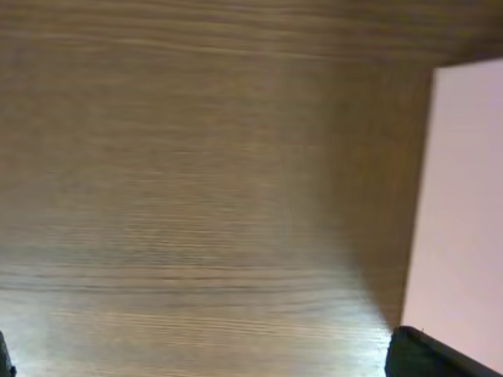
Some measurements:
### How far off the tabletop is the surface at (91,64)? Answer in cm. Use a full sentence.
Measured up from the tabletop, the surface at (91,64) is at 0 centimeters.

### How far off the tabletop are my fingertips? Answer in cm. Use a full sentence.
The tool tip's height over the tabletop is 17 centimeters.

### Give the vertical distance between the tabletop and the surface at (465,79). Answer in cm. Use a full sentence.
Measured up from the tabletop, the surface at (465,79) is at 3 centimeters.

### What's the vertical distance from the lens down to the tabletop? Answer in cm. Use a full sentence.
The lens's height over the tabletop is 26 centimeters.

